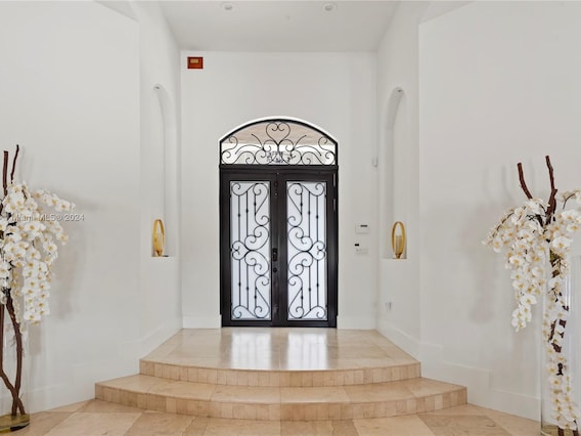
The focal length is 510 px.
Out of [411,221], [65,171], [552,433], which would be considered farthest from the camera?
[411,221]

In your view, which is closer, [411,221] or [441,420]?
[441,420]

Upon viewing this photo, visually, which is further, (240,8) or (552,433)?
(240,8)

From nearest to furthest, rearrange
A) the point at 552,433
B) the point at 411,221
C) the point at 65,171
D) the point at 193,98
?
the point at 552,433 < the point at 65,171 < the point at 411,221 < the point at 193,98

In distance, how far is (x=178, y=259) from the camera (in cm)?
623

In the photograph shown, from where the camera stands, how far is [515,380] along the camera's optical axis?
4.00m

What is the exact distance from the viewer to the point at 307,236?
6.54 m

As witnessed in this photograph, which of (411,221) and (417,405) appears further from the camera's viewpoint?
(411,221)

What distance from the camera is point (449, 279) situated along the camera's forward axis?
443 cm

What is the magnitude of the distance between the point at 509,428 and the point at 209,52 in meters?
5.28

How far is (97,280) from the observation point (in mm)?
4354

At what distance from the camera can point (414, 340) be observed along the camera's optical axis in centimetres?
475

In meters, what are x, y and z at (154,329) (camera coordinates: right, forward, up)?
(-1.37, 5.15, -1.13)

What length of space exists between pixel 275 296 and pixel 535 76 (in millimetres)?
3863

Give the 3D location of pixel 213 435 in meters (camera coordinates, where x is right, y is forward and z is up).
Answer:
(-0.53, 3.51, -1.50)

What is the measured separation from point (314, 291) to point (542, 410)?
3.35m

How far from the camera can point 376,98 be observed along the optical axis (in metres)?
6.49

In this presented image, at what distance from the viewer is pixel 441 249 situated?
14.8 ft

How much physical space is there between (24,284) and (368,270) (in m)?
4.04

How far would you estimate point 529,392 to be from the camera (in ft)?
12.8

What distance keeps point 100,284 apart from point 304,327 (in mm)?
2896

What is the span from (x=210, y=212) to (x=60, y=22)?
287 centimetres

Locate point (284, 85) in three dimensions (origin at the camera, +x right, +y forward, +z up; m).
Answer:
(-0.07, 6.52, 1.69)
